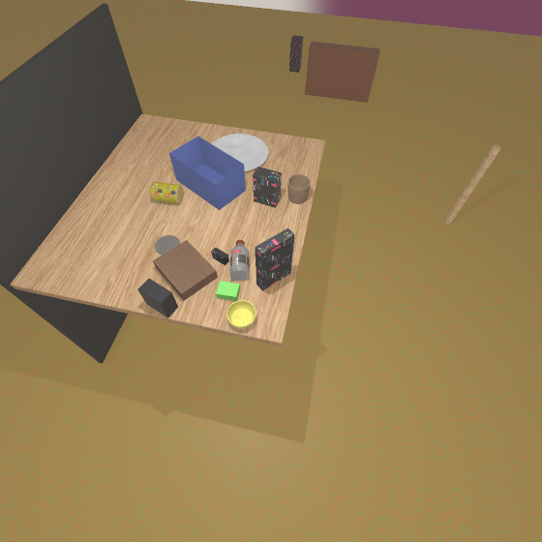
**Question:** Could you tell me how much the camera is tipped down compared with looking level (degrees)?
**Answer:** 56

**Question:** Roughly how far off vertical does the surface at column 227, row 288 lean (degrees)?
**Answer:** 90

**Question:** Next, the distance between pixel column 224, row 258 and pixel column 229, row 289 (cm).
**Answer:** 11.7

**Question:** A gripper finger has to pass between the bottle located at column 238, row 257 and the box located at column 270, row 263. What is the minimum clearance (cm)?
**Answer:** 2.9

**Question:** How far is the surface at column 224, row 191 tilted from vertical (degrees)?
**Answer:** 0

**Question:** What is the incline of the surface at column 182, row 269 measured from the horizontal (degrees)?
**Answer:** 0

